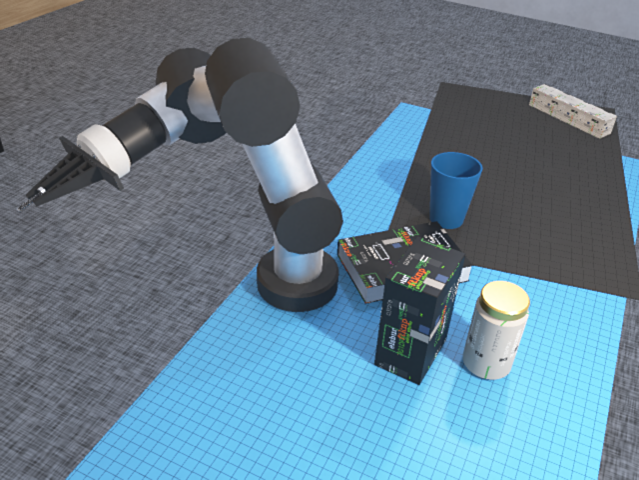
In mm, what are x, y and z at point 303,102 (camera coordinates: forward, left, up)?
(2809, 71, 589)

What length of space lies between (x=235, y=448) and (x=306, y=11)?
131.81 inches

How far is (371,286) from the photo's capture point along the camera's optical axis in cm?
92.8

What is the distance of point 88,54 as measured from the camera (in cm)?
312.4

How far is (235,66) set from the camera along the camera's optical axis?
71.8cm

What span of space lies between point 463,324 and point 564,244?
276 mm

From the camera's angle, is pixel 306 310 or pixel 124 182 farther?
pixel 124 182

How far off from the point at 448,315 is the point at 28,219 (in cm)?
165.5

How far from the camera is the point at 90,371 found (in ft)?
5.260

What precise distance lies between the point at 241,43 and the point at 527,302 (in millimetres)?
455

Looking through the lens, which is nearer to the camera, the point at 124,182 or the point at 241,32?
the point at 124,182

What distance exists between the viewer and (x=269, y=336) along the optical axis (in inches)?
34.96

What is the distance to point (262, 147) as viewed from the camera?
774mm

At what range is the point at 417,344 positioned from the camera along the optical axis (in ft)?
2.600

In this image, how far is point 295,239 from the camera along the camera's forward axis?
851 millimetres

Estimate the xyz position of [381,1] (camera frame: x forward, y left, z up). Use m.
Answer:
(3.915, -0.373, 1.424)

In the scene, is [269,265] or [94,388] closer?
[269,265]
